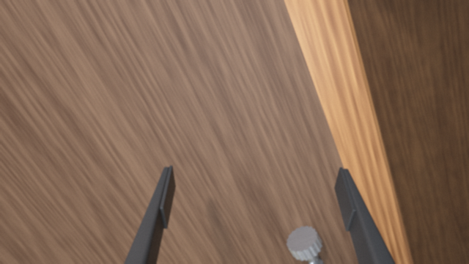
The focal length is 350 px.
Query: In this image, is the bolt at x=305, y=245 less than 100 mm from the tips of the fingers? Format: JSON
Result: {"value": true}
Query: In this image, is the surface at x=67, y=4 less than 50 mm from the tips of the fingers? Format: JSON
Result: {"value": false}
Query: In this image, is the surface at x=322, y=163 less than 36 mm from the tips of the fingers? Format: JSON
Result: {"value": false}
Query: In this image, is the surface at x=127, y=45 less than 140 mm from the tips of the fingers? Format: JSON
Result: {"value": true}
